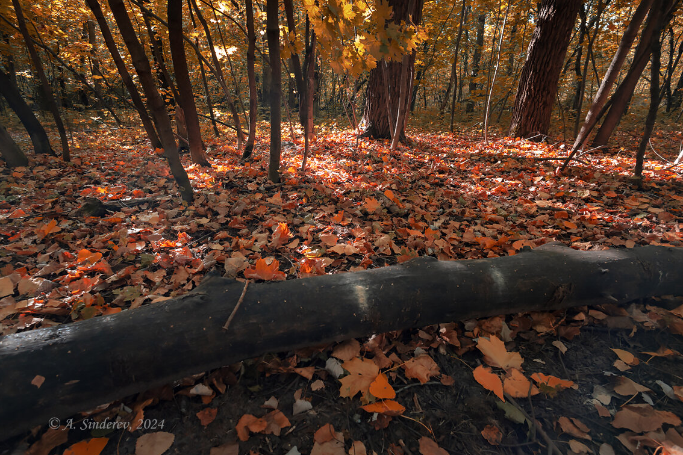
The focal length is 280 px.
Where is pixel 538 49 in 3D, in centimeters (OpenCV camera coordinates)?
(393, -357, 565)

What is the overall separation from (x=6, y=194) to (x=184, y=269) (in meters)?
3.32

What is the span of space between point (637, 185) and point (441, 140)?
13.3 ft

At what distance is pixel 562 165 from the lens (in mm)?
4037

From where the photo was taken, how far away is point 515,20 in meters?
7.66

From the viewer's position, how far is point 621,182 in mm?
3498

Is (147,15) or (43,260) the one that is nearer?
(43,260)

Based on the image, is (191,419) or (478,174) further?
(478,174)

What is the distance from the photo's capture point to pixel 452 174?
4206 mm

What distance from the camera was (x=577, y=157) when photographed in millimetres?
4288

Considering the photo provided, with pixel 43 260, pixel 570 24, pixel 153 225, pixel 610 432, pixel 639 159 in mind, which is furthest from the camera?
pixel 570 24

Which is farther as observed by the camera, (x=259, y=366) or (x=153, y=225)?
(x=153, y=225)

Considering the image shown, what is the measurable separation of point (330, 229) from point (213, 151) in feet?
15.2

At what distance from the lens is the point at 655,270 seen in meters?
1.69

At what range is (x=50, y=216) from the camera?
8.95 ft

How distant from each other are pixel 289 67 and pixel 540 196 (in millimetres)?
7426

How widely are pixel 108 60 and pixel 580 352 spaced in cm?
1459

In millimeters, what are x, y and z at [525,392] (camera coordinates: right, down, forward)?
(816, 733, 1265)

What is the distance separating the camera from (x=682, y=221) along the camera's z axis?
2.68 meters

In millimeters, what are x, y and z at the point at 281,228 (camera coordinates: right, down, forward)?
(-514, 5, 2414)

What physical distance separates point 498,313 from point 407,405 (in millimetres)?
737

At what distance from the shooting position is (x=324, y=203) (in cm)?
320

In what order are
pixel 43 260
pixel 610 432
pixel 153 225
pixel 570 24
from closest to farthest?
pixel 610 432
pixel 43 260
pixel 153 225
pixel 570 24
